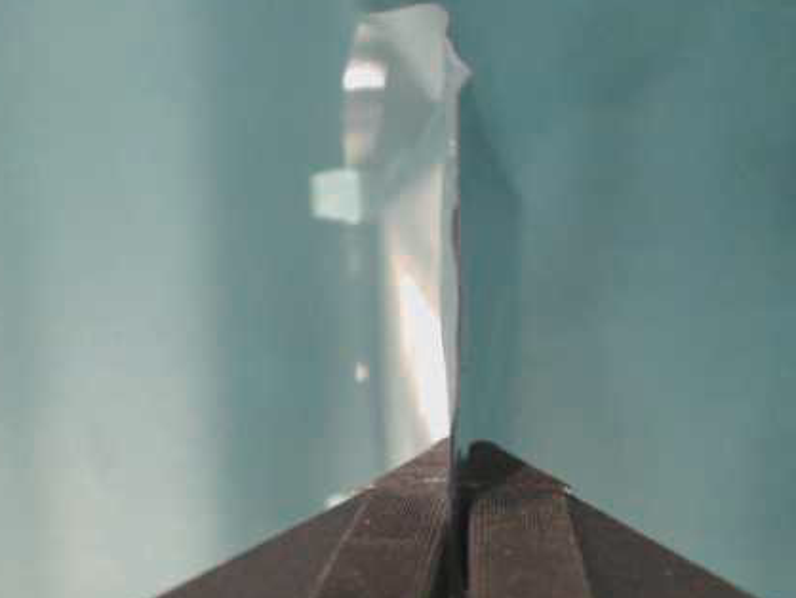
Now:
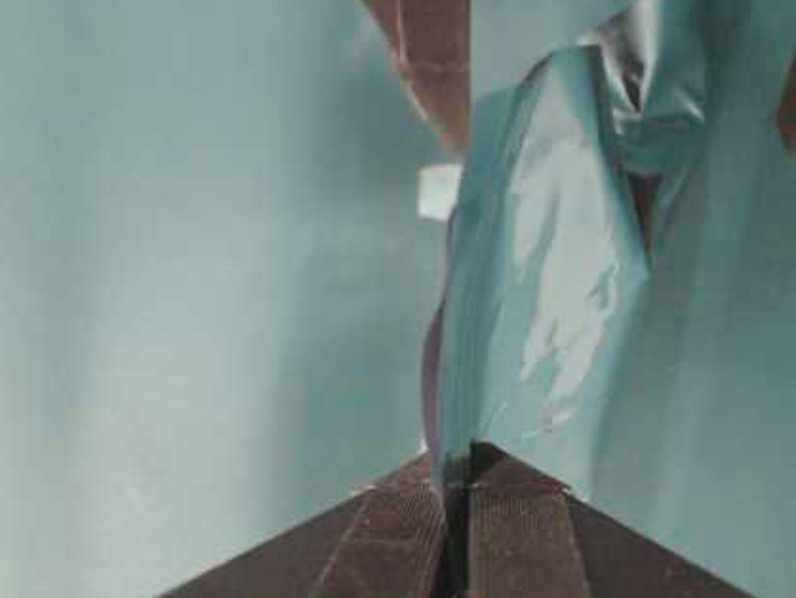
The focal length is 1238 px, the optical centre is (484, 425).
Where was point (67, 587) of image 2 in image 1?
[36, 584]
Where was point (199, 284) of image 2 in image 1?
[131, 300]
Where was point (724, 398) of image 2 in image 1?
[606, 375]
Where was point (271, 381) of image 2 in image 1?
[201, 384]
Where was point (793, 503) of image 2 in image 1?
[680, 468]
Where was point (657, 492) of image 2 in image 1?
[556, 465]
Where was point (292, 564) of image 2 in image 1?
on the gripper
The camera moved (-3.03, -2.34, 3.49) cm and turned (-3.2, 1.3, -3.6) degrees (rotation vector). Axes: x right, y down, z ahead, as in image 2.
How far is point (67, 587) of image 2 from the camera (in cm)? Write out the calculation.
In image 1: (36, 584)
Lens distortion: small
With the camera's turn undone = (36, 584) rotated by (3.2, -1.3, 3.6) degrees = (-1, 486)
Shift in y = 486 − 587 = -101 px
Pixels from centre = 486 − 425 = 61 px
Depth = (focal length × move down − pixels from centre × move ahead) ÷ shift = (1238 × (-2.34) − 61 × 3.49) ÷ (-101) = (-2896.92 − 212.89) ÷ (-101) = -3109.81 ÷ (-101) = 30.8 cm
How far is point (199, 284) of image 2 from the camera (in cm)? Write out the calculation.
In image 1: (131, 300)
Lens distortion: small
With the camera's turn undone = (131, 300) rotated by (3.2, -1.3, 3.6) degrees = (108, 205)
Shift in x = 108 − 199 = -91 px
Pixels from centre = 108 − 484 = -376 px
Depth = (focal length × move right − pixels from centre × move ahead) ÷ shift = (1238 × (-3.03) − (-376) × 3.49) ÷ (-91) = (-3751.14 − (-1312.24)) ÷ (-91) = -2438.9 ÷ (-91) = 26.8 cm
